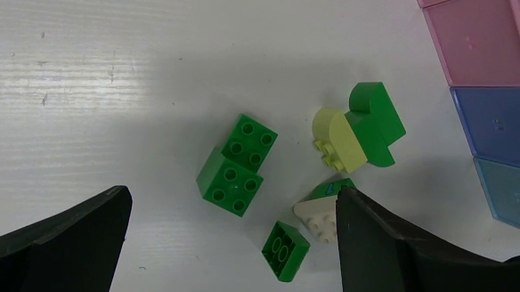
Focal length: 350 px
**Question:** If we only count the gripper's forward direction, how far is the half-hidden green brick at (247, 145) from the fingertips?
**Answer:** 84 millimetres

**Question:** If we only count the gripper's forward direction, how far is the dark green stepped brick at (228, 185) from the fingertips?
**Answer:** 52 millimetres

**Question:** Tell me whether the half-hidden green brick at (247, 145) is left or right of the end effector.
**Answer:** right

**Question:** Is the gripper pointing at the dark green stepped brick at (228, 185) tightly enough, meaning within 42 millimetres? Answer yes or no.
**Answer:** no

